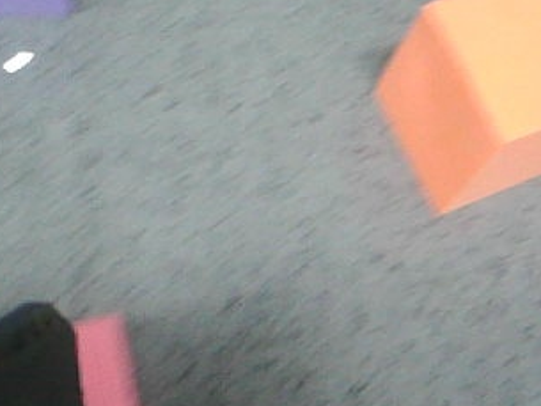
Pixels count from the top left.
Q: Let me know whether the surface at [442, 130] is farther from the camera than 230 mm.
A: yes
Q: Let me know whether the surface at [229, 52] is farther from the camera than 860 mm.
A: no
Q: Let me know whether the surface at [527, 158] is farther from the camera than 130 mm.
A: yes
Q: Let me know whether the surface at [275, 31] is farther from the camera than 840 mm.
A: no
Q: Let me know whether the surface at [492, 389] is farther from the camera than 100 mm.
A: yes
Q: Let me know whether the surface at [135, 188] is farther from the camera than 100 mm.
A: yes
